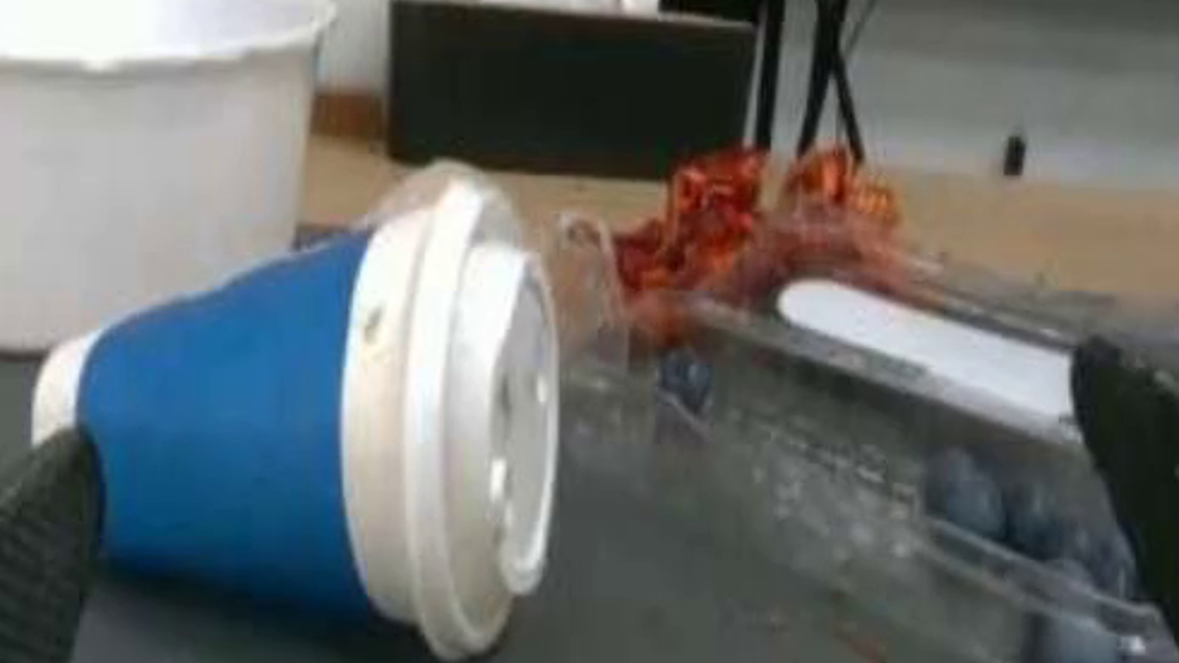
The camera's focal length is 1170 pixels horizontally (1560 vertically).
The overall length of the cup seen at (x=318, y=433) works out to 11.9 cm.
The distance separating the cup seen at (x=318, y=433) and the large white bowl seen at (x=54, y=145) is roughly 19.3 cm.
Between the large white bowl and the cup seen at (x=318, y=433), the one lying at greater depth is the large white bowl.
